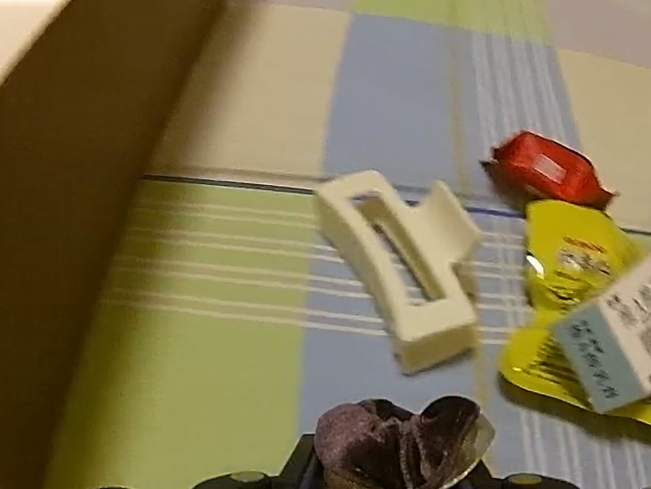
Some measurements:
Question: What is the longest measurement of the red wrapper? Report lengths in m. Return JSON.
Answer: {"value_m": 0.059}

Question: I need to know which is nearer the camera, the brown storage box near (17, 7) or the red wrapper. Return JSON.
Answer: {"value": "red wrapper"}

